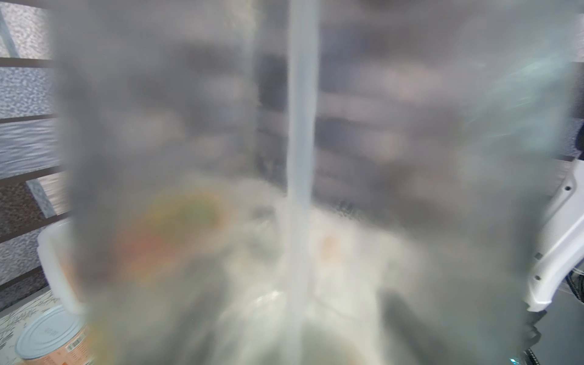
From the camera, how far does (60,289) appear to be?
30.6 cm

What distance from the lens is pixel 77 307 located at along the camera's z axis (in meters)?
0.287
